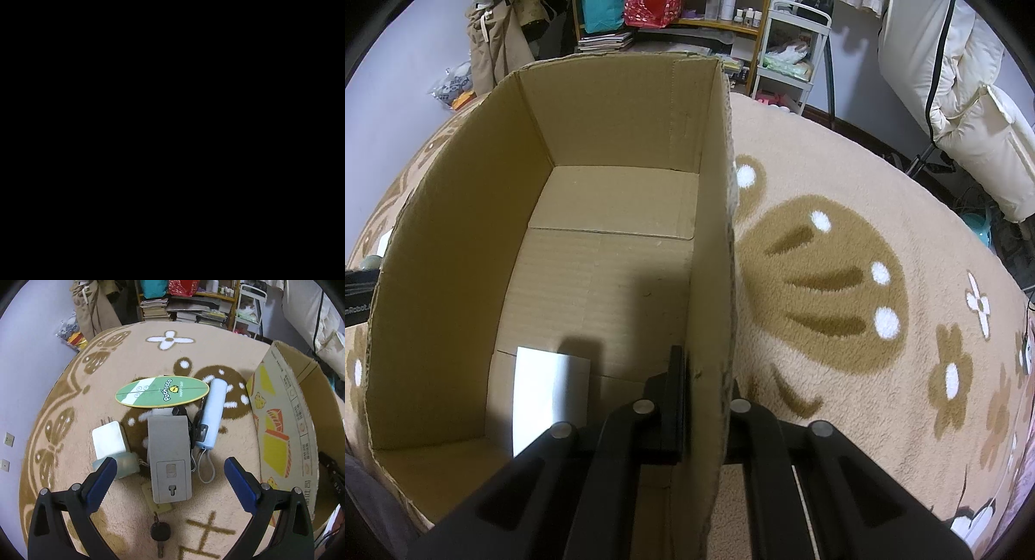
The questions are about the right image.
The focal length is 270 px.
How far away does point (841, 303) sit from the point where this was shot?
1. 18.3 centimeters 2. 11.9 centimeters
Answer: 1
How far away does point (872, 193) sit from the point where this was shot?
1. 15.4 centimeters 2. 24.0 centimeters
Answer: 2
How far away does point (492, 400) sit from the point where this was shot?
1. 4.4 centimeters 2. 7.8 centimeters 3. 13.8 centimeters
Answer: 3
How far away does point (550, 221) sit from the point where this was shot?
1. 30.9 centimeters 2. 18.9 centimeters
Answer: 2
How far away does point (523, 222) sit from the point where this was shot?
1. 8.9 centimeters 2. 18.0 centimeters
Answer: 2
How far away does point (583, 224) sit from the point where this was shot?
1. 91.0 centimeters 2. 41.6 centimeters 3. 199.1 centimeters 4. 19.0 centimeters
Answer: 4
